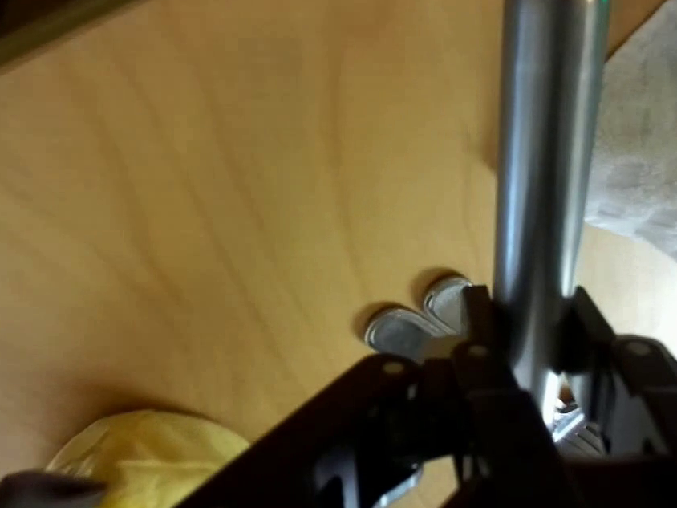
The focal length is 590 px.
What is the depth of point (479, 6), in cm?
18.3
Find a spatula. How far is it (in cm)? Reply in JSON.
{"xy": [549, 162], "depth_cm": 12.3}
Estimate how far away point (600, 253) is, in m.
0.260
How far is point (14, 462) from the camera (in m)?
0.216
